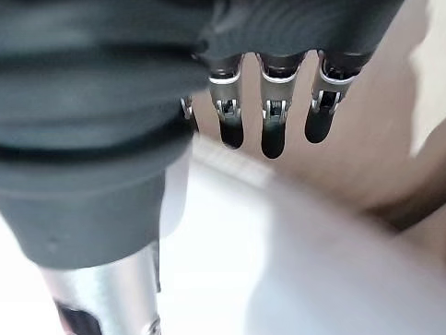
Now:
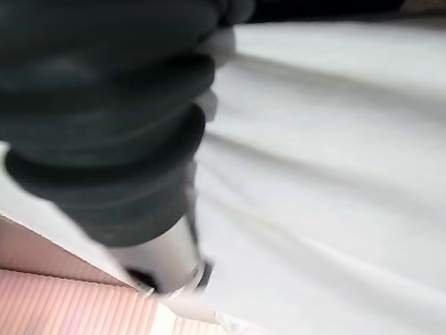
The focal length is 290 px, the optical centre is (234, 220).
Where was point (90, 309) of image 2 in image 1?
out of view
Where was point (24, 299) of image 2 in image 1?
out of view
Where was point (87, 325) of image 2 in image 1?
out of view
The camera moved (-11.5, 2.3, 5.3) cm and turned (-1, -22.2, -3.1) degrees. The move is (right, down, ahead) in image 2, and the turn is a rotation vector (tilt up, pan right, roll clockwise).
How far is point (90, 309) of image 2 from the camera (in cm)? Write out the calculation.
Match in image 1: out of view, so can't triangulate
Estimated depth ~ 159.1 cm
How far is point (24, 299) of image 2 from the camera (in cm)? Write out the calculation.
Match in image 1: out of view, so can't triangulate
Estimated depth ~ 162.6 cm
